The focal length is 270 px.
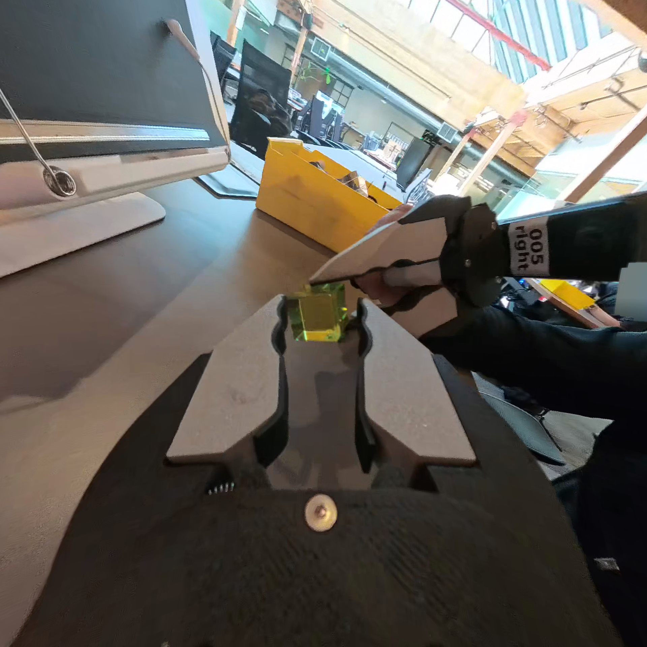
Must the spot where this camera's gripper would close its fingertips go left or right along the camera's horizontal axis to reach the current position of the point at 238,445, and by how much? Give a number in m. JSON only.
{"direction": "left", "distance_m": 0.020}

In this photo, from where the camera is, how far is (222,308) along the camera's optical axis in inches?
9.53

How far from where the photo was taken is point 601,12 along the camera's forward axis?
8.799 feet

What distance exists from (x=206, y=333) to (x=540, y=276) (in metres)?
0.25

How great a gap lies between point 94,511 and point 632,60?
19.903ft

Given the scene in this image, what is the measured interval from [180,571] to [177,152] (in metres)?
0.26

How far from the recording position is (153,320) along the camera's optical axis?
0.654 feet

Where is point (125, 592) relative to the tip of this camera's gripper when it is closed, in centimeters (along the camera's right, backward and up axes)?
(-3.0, 11.2, -5.5)

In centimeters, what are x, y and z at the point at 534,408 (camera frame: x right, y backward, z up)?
(149.5, -191.9, -60.2)

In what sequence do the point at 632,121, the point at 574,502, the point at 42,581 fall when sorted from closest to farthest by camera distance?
the point at 42,581 < the point at 574,502 < the point at 632,121

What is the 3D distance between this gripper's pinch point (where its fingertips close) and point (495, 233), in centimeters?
14.7

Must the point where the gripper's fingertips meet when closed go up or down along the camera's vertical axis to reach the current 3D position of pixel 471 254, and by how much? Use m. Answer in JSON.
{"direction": "up", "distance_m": 0.034}

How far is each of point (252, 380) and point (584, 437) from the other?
308.7 cm

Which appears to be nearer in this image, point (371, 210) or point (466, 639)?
point (466, 639)

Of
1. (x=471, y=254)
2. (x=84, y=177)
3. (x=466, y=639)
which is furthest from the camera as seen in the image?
(x=471, y=254)

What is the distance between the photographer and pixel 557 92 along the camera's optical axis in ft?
14.58

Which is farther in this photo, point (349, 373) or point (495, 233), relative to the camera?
point (349, 373)

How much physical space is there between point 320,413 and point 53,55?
0.24 m

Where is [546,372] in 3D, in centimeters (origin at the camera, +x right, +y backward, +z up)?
(29.9, -36.4, -6.6)

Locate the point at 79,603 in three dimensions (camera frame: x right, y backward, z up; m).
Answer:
(-0.038, -0.042, -0.043)

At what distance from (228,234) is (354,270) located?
0.26 m

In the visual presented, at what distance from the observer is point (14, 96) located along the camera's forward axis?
0.11 meters

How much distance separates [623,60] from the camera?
11.416 feet

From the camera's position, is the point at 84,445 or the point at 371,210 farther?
the point at 371,210

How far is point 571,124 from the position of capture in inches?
196.22

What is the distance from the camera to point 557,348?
1.186 feet

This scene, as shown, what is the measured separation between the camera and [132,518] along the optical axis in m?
0.05
